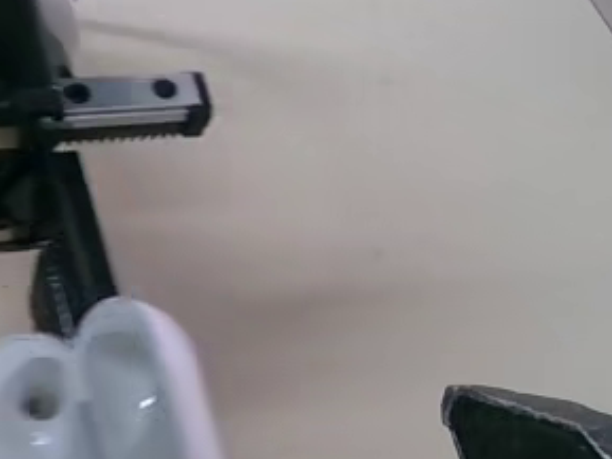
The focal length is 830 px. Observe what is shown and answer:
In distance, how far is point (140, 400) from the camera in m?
0.13

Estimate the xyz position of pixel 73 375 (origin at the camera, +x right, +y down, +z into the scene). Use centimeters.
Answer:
(-4.0, 2.5, 13.6)

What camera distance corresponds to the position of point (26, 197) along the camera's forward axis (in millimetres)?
171

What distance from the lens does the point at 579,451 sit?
7.9 centimetres

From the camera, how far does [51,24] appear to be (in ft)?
0.56

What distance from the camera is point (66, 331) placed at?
158 millimetres

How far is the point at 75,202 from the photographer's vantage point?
0.17 meters

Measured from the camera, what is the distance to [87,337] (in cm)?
13.6

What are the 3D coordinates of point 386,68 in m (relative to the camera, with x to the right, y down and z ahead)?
(0.029, -0.061, 0.332)

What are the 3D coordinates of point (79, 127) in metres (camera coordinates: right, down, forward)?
(-0.046, -0.021, 0.167)

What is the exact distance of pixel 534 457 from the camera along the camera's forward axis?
86 mm

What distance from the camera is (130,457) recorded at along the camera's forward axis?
12.6 centimetres
